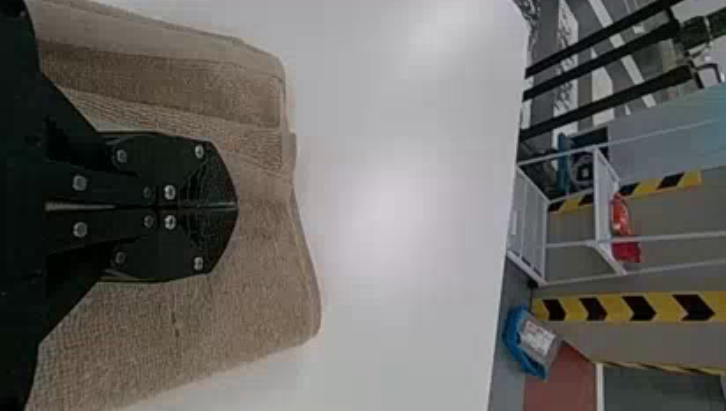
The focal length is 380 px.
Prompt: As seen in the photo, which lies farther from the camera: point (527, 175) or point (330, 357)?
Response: Point (527, 175).

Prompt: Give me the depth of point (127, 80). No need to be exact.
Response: 21 centimeters.

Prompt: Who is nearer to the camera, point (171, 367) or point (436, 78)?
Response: Point (171, 367).

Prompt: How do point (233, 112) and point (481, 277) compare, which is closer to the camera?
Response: Point (233, 112).

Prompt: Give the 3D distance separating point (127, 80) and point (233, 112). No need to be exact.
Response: 6 centimeters.

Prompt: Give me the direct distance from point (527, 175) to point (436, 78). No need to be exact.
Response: 210 centimeters.

